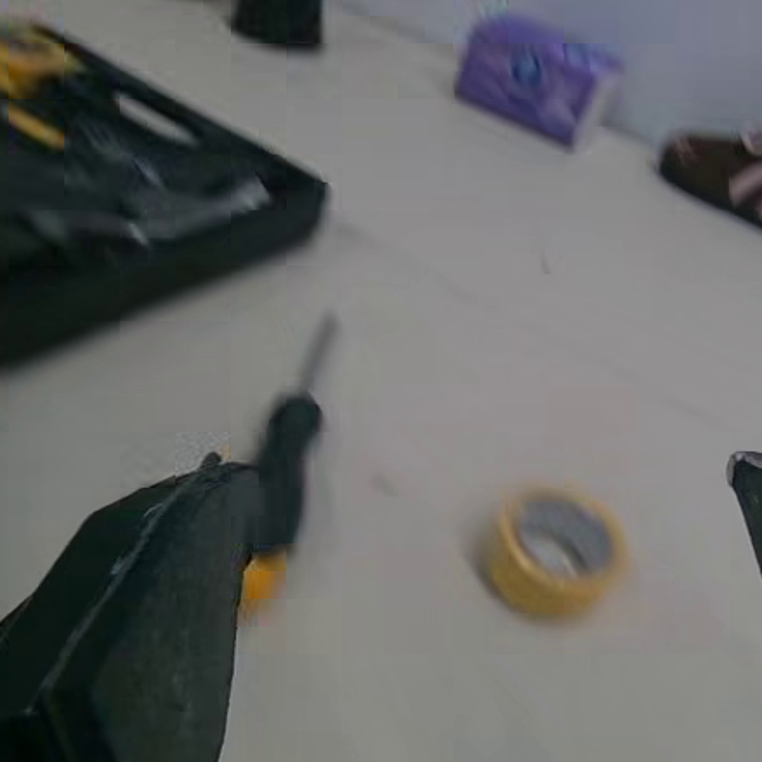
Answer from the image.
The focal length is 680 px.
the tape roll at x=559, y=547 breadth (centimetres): 3.9
